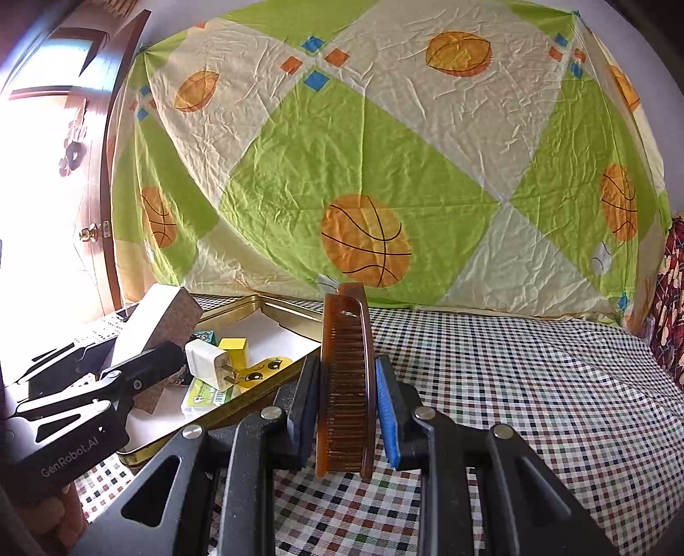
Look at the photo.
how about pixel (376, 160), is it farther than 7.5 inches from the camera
yes
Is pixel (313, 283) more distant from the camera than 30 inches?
no
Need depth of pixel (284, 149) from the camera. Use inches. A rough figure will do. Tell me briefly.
The camera is separated from pixel (284, 149) by 16 inches.
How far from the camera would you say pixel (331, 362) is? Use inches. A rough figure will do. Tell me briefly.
The distance between the lens and pixel (331, 362) is 5 inches.
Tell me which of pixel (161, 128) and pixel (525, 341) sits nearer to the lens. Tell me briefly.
Pixel (161, 128) and pixel (525, 341) differ in depth, and the closer of them is pixel (525, 341).
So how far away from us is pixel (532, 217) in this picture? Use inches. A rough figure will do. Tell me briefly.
Looking through the camera, pixel (532, 217) is about 14 inches away.
